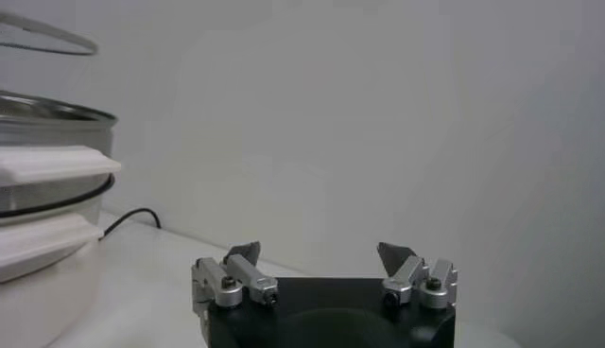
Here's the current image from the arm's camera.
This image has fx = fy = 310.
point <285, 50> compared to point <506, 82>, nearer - Point <506, 82>.
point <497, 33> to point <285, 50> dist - 12 inches.
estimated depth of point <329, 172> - 20 inches.
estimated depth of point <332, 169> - 20 inches.
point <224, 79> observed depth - 21 inches.
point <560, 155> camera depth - 17 inches.
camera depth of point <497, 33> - 17 inches.
